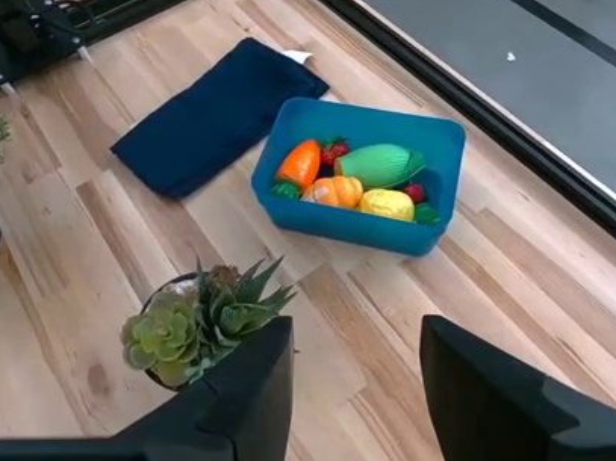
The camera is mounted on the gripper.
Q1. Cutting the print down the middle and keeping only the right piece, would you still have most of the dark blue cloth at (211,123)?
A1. no

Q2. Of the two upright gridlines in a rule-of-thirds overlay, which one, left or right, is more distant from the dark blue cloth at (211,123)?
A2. right

